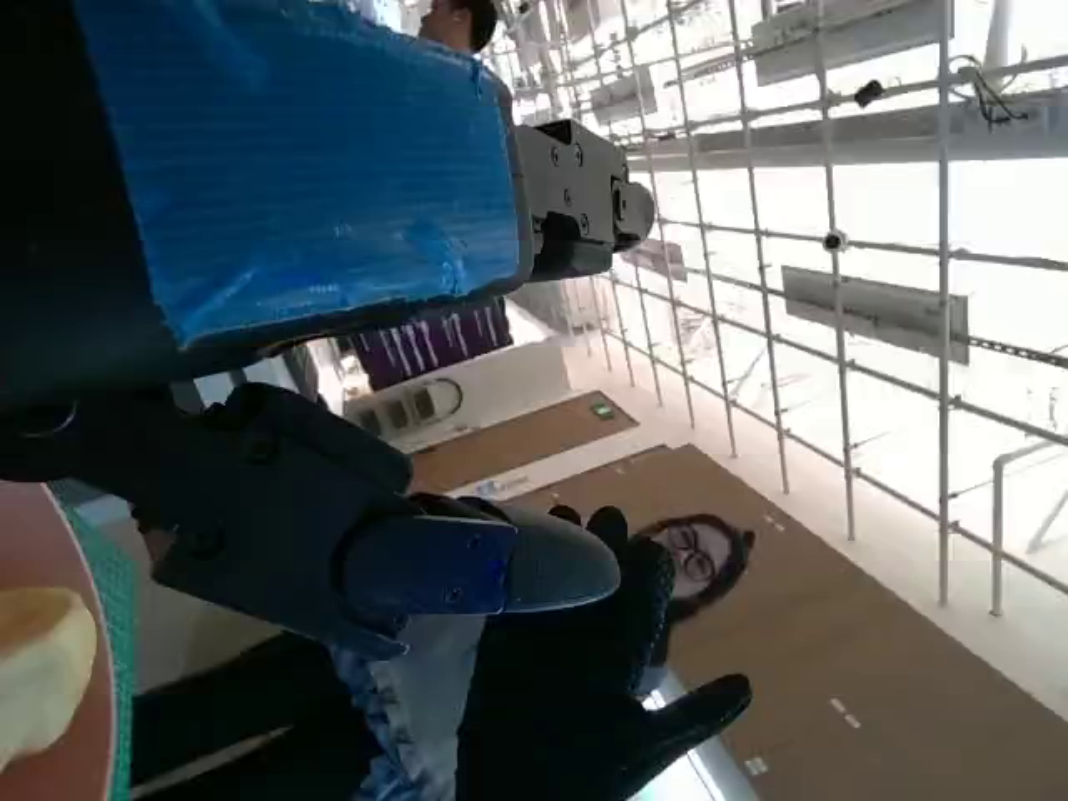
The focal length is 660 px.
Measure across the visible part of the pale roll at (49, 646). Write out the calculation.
Actual size ≈ 6.0 cm
Edges: (49, 588), (49, 746)
Size in pixels = 746 - 588 = 158 px
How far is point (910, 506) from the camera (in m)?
3.083
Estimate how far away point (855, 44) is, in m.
2.495
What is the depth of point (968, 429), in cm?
272.3
